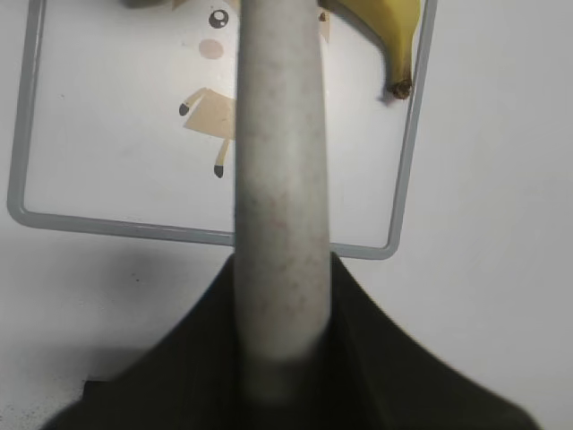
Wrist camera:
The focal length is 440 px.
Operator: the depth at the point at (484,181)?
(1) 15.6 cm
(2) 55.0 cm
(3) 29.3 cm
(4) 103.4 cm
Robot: 3
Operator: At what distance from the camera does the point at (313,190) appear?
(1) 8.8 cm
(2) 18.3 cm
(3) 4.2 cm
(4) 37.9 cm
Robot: 1
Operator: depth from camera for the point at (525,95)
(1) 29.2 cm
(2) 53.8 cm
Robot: 1
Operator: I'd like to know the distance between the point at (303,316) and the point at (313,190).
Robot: 2.5 cm.
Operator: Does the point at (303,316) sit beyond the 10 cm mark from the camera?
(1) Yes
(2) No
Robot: 2
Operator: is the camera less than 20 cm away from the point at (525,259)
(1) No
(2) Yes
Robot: 1
